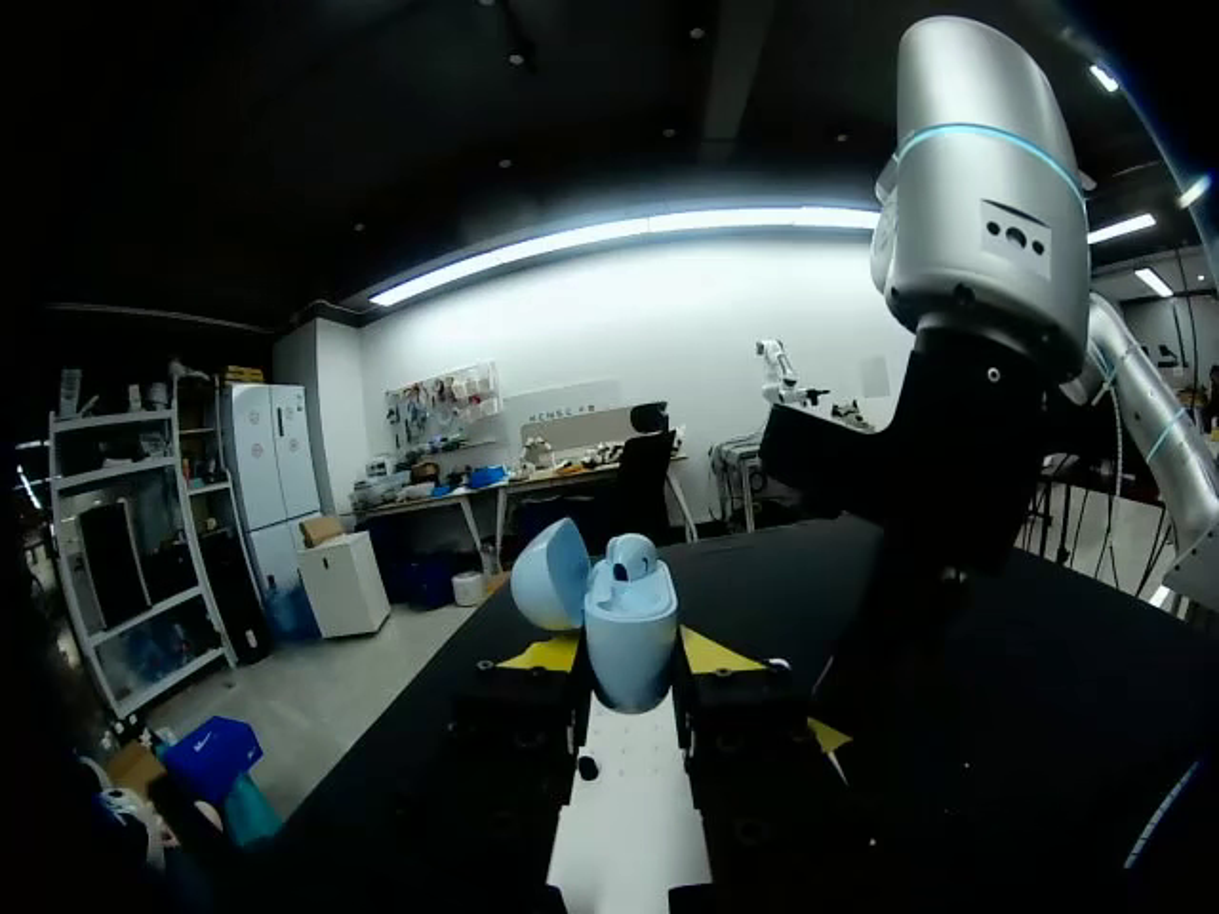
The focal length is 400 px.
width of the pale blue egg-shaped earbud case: 2.4cm
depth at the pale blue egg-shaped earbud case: 9.2cm
